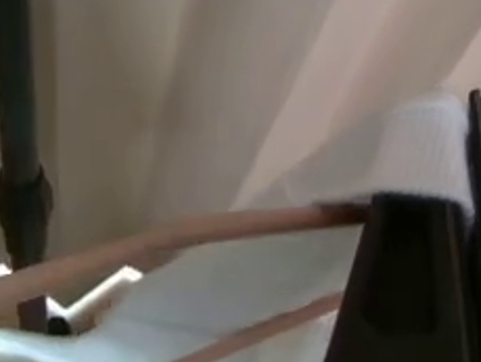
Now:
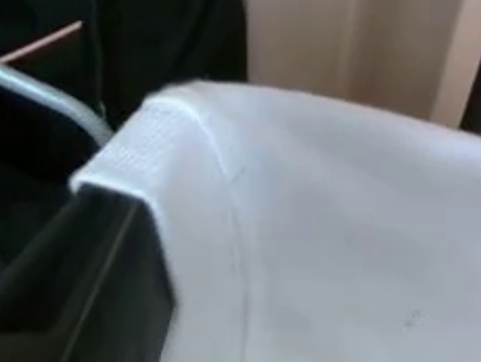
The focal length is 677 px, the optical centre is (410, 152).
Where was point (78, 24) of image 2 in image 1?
out of view
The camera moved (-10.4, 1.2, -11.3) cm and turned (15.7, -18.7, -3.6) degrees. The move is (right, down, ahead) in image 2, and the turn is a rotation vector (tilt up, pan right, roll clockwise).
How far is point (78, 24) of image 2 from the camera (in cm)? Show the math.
In image 1: out of view, so can't triangulate
Estimated depth: about 48.6 cm
